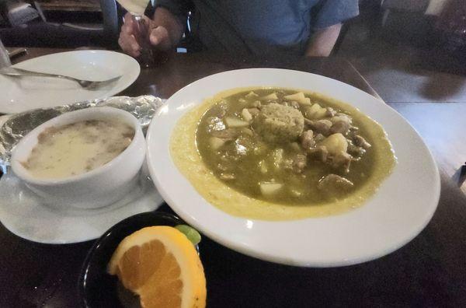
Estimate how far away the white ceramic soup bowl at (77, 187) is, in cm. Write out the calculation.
Edges: (10, 157), (145, 157)
Physical size ≈ 12.2 cm
Size in pixels = 145 - 10 = 135 px
Focal length ≈ 310 px
Depth = focal length · physical size / size in pixels = 310 · 12.2 / 135 = 28.0 cm
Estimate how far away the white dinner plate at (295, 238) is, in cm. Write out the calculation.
Edges: (148, 131), (438, 205)
Physical size ≈ 27.7 cm
Size in pixels = √((438 - 148)² + (205 - 131)²) = 299 px
Depth = focal length · physical size / size in pixels = 310 · 27.7 / 299 = 28.7 cm
